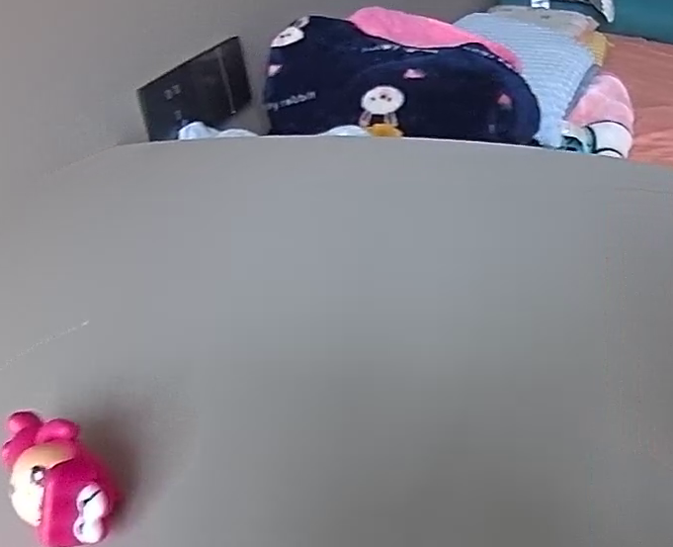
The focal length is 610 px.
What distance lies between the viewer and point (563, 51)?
98.5 cm

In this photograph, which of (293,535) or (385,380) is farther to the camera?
(385,380)

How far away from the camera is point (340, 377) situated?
0.25 metres

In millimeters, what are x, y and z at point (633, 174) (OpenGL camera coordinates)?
(182, 69, -353)

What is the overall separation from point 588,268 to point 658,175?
0.404 ft

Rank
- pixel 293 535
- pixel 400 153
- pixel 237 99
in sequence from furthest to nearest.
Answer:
pixel 237 99
pixel 400 153
pixel 293 535

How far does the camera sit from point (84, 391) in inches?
10.86

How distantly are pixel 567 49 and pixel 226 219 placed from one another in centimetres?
85.7

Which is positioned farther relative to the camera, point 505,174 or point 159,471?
point 505,174

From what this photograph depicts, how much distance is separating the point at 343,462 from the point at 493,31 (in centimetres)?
96.8

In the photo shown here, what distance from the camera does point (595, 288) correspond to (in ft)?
0.87

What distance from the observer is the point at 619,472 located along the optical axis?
18.5 cm

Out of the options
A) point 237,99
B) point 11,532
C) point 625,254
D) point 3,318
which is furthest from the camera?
point 237,99

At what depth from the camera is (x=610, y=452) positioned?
7.56 inches

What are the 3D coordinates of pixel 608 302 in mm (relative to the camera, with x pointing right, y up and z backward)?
(122, -11, -258)

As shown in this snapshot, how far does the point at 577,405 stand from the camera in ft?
0.70

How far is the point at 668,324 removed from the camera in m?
0.24

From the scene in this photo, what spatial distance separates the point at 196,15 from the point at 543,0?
1358 millimetres

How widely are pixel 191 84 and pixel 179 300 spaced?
1.274 ft

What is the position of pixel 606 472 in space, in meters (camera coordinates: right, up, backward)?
(0.091, -0.067, -0.186)

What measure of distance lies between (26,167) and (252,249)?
0.27 meters

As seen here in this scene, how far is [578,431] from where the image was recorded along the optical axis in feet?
0.66

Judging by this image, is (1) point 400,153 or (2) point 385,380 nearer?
(2) point 385,380
